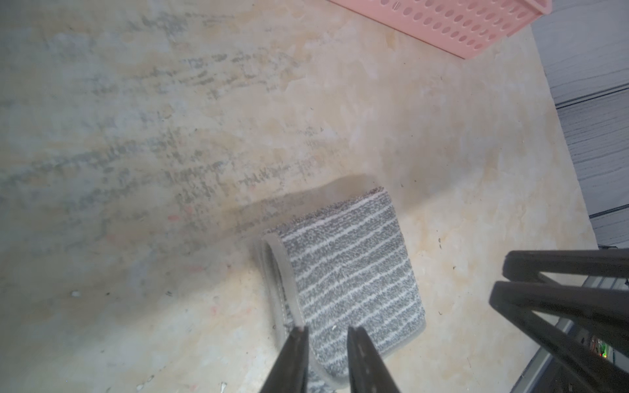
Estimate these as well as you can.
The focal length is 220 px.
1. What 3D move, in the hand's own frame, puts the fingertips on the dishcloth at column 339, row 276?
Right 1.4cm, down 2.8cm, forward 5.9cm.
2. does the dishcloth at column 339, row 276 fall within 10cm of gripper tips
Yes.
